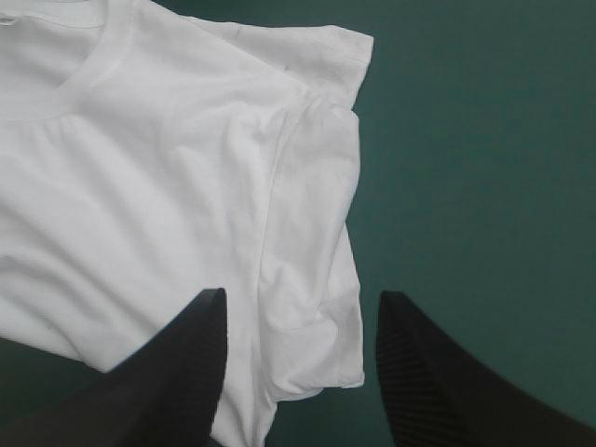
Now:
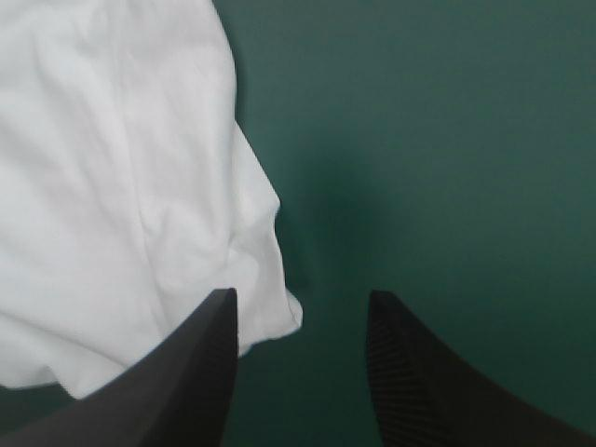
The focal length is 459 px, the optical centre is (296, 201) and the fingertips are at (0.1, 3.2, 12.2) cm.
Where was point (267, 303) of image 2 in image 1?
[344, 358]
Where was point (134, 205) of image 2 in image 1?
[258, 257]
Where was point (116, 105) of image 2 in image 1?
[269, 182]
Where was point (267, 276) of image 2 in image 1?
[347, 337]
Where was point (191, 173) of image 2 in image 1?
[306, 245]
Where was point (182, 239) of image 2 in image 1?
[288, 293]
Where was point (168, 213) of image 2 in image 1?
[281, 271]
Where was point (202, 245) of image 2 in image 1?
[301, 302]
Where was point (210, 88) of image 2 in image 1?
[341, 189]
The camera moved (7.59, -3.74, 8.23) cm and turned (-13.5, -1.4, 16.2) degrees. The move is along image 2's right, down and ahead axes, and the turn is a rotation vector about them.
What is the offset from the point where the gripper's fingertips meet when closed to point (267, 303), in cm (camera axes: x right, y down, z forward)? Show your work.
Match in image 1: (344, 358)
Lens distortion: small
Without the rotation = (344, 358) rotated by (13.5, 1.4, -16.2) degrees = (378, 226)
Disparity in x = 378 - 267 = 111 px
Pixels from centre = 378 - 296 = 82 px
Depth = (focal length * move right - pixels from centre * move ahead) / disparity = (459 * 7.59 - 82 * 8.23) / 111 = (3483.81 - 674.86) / 111 = 2808.95 / 111 = 25.3 cm
Right of the camera = (x - centre x) * depth / focal length = (267 - 296) * 25.3 / 459 = -1.6 cm
Down from the camera = (y - centre y) * depth / focal length = (303 - 201) * 25.3 / 459 = 5.6 cm
From the fingertips = (right, down, depth) - fingertips = (-1.6, 5.6, 25.3) - (0.1, 3.2, 12.2) = (-1.7, 2.4, 13.1) cm
Between the fingers? no
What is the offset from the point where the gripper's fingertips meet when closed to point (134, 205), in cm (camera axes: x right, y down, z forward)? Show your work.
Match in image 1: (258, 257)
Lens distortion: small
Without the rotation = (258, 257) rotated by (13.5, 1.4, -16.2) degrees = (271, 157)
Disparity in x = 271 - 134 = 137 px
Pixels from centre = 271 - 296 = -25 px
Depth = (focal length * move right - pixels from centre * move ahead) / disparity = (459 * 7.59 - (-25) * 8.23) / 137 = (3483.81 - (-205.75)) / 137 = 3689.56 / 137 = 26.9 cm
Right of the camera = (x - centre x) * depth / focal length = (134 - 296) * 26.9 / 459 = -9.5 cm
Down from the camera = (y - centre y) * depth / focal length = (205 - 201) * 26.9 / 459 = 0.2 cm
From the fingertips = (right, down, depth) - fingertips = (-9.5, 0.2, 26.9) - (0.1, 3.2, 12.2) = (-9.6, -3.0, 14.7) cm
Between the fingers? no
